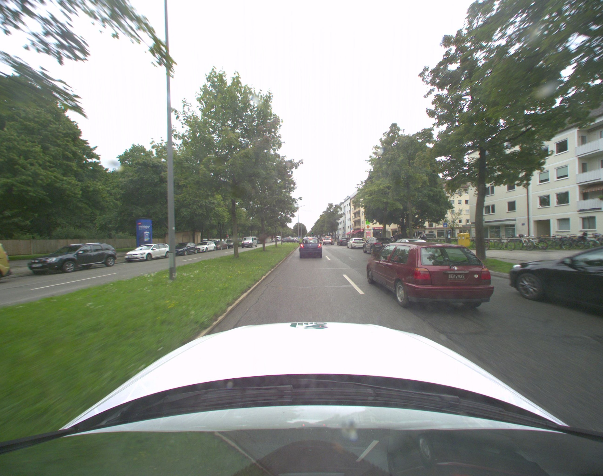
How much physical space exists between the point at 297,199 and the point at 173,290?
1504 centimetres

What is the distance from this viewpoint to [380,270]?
6.01 m

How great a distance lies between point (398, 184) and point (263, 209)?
11.6 meters

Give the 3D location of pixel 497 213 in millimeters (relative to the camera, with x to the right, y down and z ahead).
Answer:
(29138, -3436, 34282)

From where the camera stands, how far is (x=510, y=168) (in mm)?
12644

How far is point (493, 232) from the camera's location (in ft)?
116

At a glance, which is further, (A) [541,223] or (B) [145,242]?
(A) [541,223]

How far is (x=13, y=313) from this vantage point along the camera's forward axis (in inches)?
160

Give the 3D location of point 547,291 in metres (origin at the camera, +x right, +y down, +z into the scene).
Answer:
(5.38, 1.21, 5.02)

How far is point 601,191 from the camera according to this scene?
2332 cm

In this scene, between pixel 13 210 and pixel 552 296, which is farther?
pixel 13 210

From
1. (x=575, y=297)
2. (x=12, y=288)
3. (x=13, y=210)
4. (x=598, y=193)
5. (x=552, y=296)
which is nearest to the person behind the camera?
(x=575, y=297)

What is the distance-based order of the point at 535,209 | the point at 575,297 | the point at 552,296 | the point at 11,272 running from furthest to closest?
the point at 535,209 → the point at 11,272 → the point at 552,296 → the point at 575,297

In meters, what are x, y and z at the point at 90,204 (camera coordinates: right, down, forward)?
(-18.14, -2.68, 18.99)

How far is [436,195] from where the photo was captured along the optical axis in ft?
101

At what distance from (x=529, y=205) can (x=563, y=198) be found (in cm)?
388

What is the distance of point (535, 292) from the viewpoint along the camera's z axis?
17.4ft

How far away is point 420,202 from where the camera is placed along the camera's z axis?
115 feet

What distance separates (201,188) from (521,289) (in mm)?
11999

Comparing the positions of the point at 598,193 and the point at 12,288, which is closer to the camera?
the point at 12,288

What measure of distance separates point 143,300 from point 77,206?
23225 mm

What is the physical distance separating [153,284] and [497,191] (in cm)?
4423

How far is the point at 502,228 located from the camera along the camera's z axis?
3343 cm
